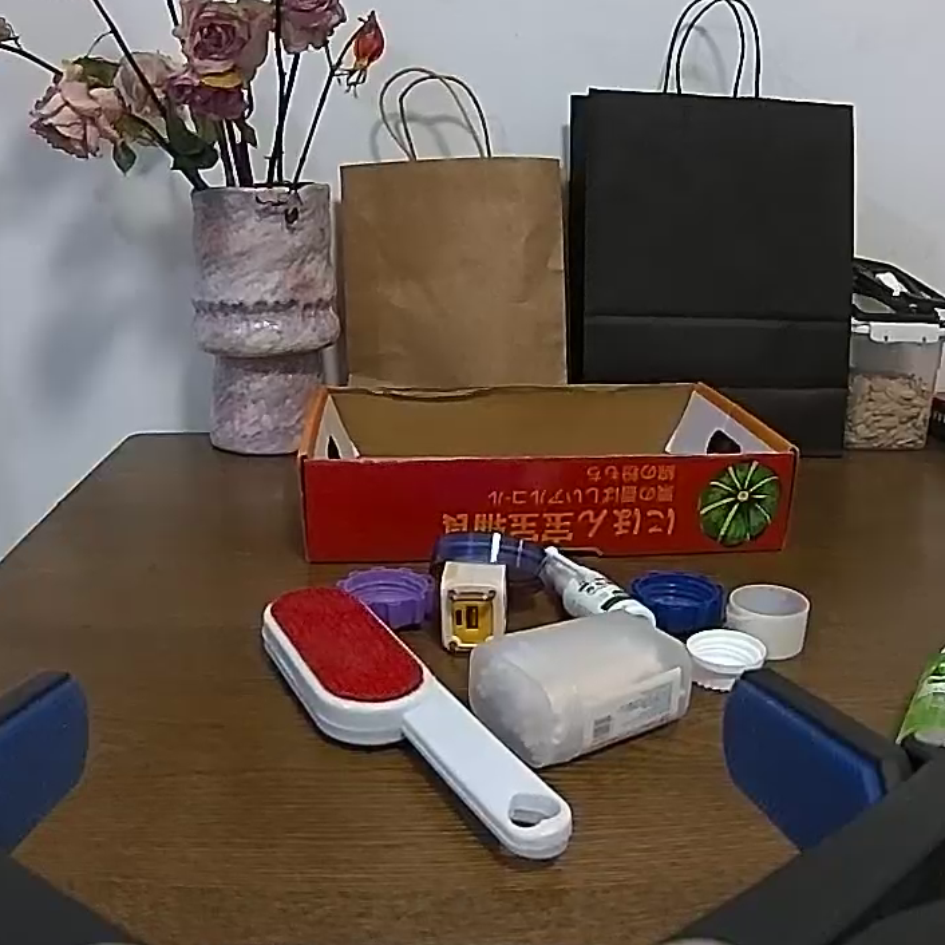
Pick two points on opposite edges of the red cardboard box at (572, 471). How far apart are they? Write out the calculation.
Real size ≈ 32.1 cm
Edges: (301, 476), (795, 468)
Size in the image = sqrt((795 - 301)^2 + (476 - 468)^2) = 494 px
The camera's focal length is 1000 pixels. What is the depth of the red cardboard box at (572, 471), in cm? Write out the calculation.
Depth = focal length * real size / size in the image = 1000 * 32.1 / 494 = 65.0 cm
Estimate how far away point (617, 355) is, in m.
0.85
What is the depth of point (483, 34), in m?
0.90
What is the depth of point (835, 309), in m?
0.83
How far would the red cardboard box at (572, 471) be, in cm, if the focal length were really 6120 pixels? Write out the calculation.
Depth = focal length * real size / size in the image = 6120 * 32.1 / 494 = 397.7 cm
